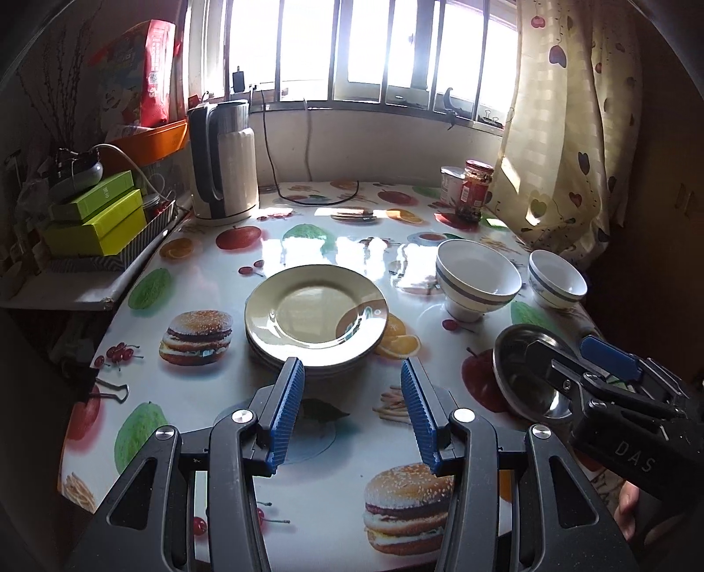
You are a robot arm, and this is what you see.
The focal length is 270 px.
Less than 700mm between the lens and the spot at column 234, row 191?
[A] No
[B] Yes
B
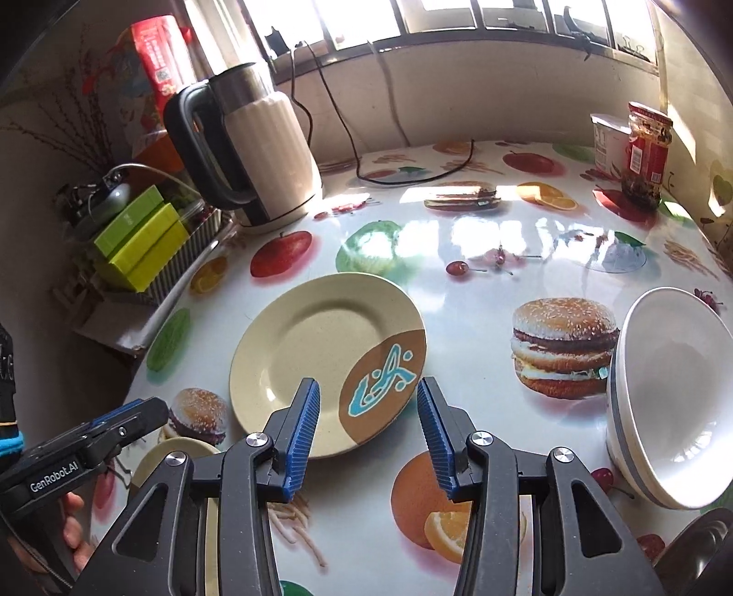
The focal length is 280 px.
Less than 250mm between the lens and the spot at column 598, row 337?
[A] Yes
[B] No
A
